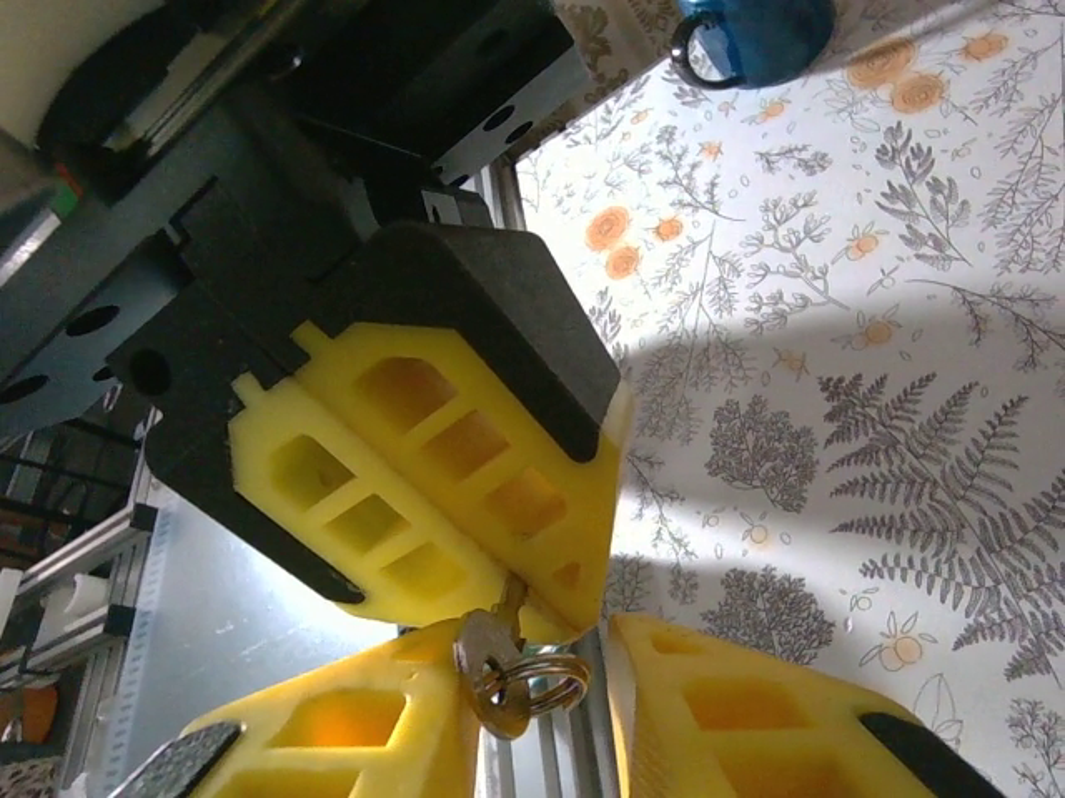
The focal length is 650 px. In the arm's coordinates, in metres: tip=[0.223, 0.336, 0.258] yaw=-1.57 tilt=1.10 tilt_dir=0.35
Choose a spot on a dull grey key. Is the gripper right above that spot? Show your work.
Dull grey key: pixel (485, 642)
Where the gripper would land: (545, 645)
Error right in the picture: about -0.001 m
Error up in the picture: about -0.002 m
Picture right, in the arm's axes = (cos(yaw), sin(yaw)) = (cos(-1.57), sin(-1.57)) = (0.001, -1.000)
Picture up, in the arm's axes = (-sin(yaw), cos(yaw)) = (1.000, 0.001)
Move = error right * picture right + error up * picture up = -0.001 * (0.001, -1.000) + (-0.002) * (1.000, 0.001) = (-0.002, 0.001) m
Target = tip + move = (0.223, 0.336) + (-0.002, 0.001) = (0.221, 0.337) m
Length of the move = sqrt((-0.002)^2 + 0.001^2) = 0.002 m
Lined up (within 0.02 m)? 0.002 < 0.02, so yes
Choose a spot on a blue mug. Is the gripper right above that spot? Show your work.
Blue mug: pixel (749, 34)
Where the gripper would land: (545, 645)
Error right in the picture: about 0.044 m
Error up in the picture: about 0.396 m
Picture right, in the arm's axes = (cos(yaw), sin(yaw)) = (cos(-1.57), sin(-1.57)) = (0.001, -1.000)
Picture up, in the arm's axes = (-sin(yaw), cos(yaw)) = (1.000, 0.001)
Move = error right * picture right + error up * picture up = 0.044 * (0.001, -1.000) + 0.396 * (1.000, 0.001) = (0.396, -0.044) m
Target = tip + move = (0.223, 0.336) + (0.396, -0.044) = (0.619, 0.292) m
Length of the move = sqrt(0.396^2 + (-0.044)^2) = 0.398 m
Lined up (within 0.02 m)? 0.398 >= 0.02, so no
